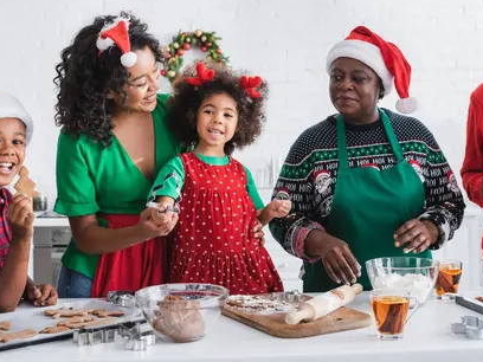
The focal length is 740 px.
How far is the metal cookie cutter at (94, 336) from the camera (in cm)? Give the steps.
Edge pixels: (73, 333), (120, 327)
Actual size parallel to the image plane ≈ 11.1 cm
Size in pixels = √((120 − 73)² + (333 − 327)²) = 47 px
Depth = focal length × actual size / size in pixels = 740 × 11.1 / 47 = 174.8 cm
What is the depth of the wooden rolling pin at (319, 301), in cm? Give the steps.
Edge pixels: (285, 321), (362, 288)
Actual size parallel to the image plane ≈ 21.0 cm
Size in pixels = √((362 − 285)² + (321 − 288)²) = 84 px
Depth = focal length × actual size / size in pixels = 740 × 21.0 / 84 = 185.0 cm
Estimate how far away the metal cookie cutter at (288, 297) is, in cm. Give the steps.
Edge pixels: (276, 296), (303, 296)
Actual size parallel to the image plane ≈ 7.6 cm
Size in pixels = 303 − 276 = 27 px
Depth = focal length × actual size / size in pixels = 740 × 7.6 / 27 = 208.3 cm
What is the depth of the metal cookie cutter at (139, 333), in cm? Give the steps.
Edge pixels: (118, 335), (155, 335)
Actual size parallel to the image plane ≈ 8.5 cm
Size in pixels = 155 − 118 = 37 px
Depth = focal length × actual size / size in pixels = 740 × 8.5 / 37 = 170.0 cm
